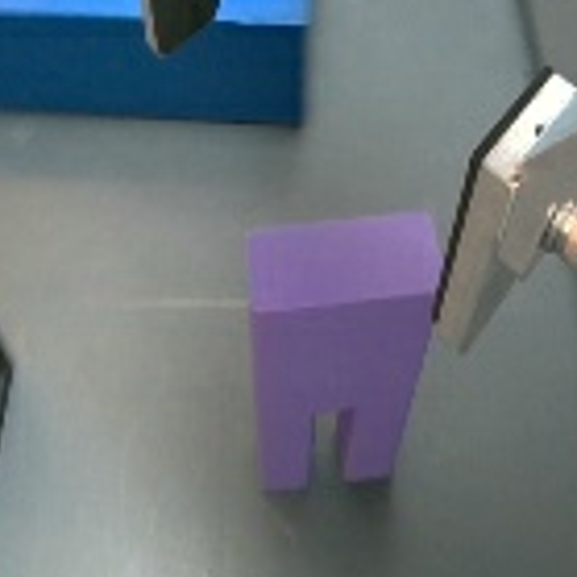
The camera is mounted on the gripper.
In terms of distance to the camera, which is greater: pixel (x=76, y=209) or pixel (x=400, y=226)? pixel (x=76, y=209)
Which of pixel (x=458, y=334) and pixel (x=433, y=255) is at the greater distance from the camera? pixel (x=433, y=255)
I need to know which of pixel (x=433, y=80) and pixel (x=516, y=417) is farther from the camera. pixel (x=433, y=80)
